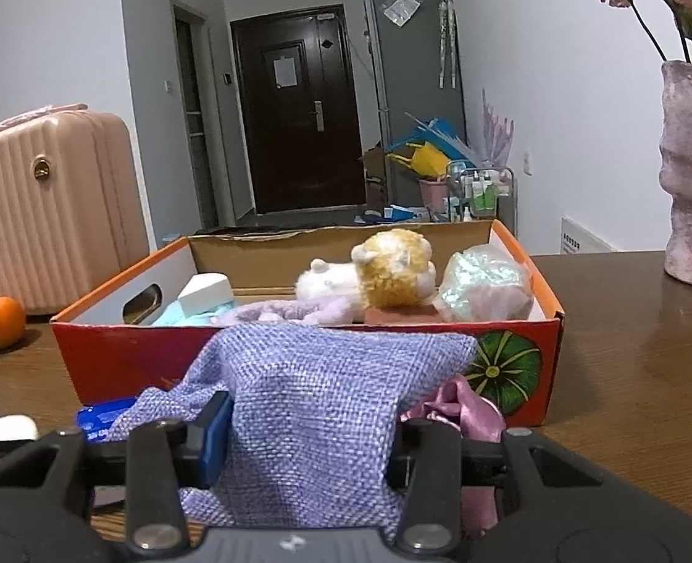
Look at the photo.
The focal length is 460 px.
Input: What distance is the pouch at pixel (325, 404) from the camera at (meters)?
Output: approximately 0.108m
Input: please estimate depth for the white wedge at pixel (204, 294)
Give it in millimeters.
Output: approximately 349mm
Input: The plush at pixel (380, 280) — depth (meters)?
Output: approximately 0.316m
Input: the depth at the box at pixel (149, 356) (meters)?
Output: approximately 0.263m
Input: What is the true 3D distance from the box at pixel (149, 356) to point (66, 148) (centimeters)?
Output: approximately 28.0cm
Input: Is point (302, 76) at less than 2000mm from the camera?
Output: no
